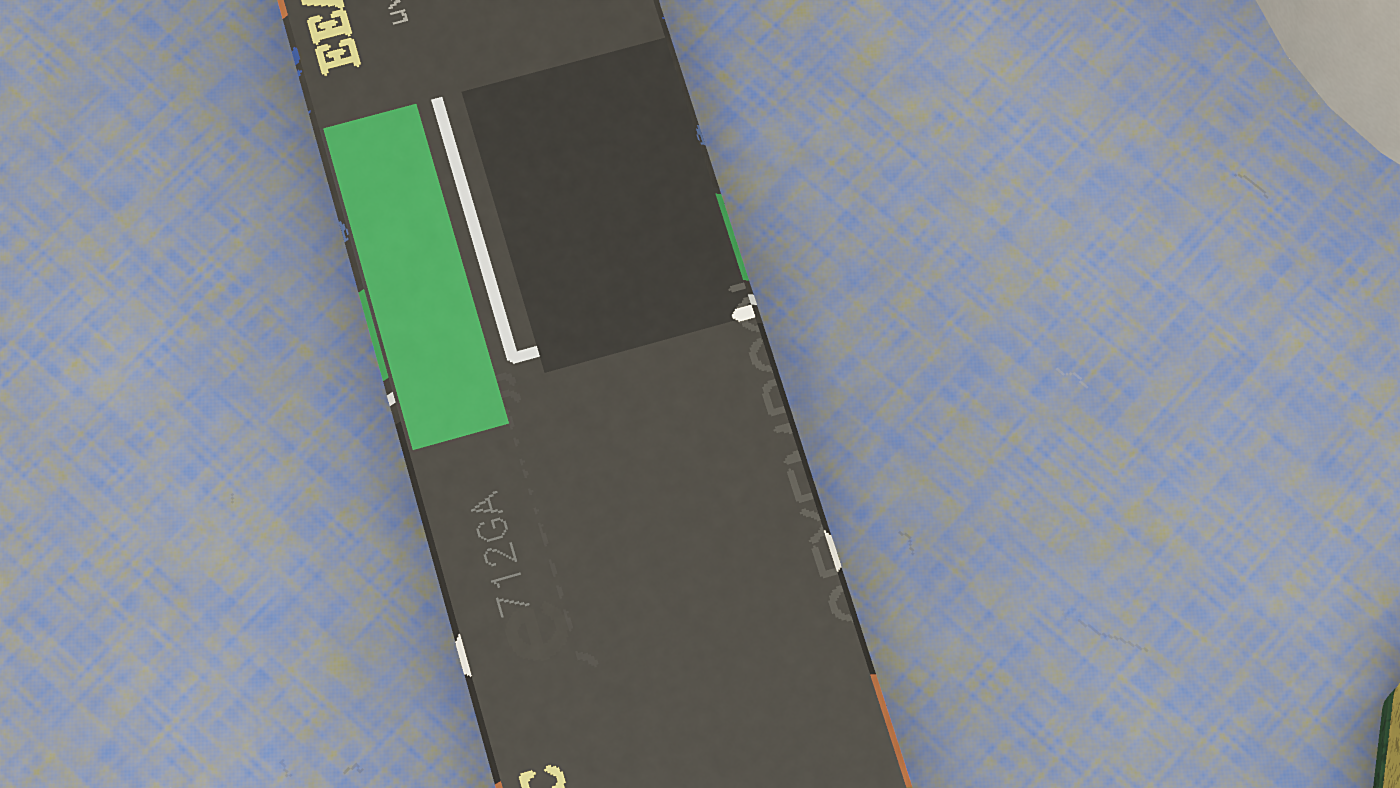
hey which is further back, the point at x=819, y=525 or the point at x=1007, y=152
The point at x=1007, y=152.
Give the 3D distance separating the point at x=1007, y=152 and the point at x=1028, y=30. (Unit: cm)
Roughly 2.0 cm.
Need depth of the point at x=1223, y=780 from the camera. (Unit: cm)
Roughly 40.8 cm.
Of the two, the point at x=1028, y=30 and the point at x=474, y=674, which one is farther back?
The point at x=1028, y=30.
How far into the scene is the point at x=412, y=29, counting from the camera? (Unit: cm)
Roughly 40.2 cm.
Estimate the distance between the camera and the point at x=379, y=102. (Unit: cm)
Roughly 39.9 cm.
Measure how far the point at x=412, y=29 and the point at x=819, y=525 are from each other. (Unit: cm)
Roughly 8.5 cm.
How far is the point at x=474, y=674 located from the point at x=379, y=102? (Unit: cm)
Roughly 7.7 cm.
